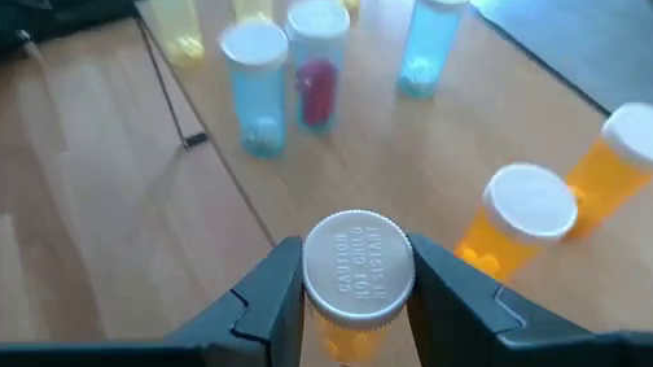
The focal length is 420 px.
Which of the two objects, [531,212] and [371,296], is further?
[531,212]

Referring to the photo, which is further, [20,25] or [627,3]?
[627,3]

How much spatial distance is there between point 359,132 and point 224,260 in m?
0.171

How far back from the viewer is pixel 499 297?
2.82 inches

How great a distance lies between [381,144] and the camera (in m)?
0.215

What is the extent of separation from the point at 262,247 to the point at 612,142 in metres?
0.252

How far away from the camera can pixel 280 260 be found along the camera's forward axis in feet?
0.289

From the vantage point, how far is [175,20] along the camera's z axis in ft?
0.747

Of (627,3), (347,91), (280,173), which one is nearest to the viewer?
(280,173)

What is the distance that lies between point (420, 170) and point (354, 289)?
0.128 metres

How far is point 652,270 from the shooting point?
181mm

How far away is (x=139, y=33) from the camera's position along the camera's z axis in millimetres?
480

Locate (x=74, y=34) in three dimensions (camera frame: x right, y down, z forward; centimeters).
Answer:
(-29.2, -17.2, 47.3)

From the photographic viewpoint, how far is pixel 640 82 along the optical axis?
5.566ft

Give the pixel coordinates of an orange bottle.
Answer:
[350,335]

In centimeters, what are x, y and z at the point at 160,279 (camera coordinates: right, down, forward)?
(-12.8, 7.4, 31.8)

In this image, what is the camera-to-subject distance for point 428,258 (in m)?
0.089

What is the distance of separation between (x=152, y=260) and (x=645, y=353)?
0.337m
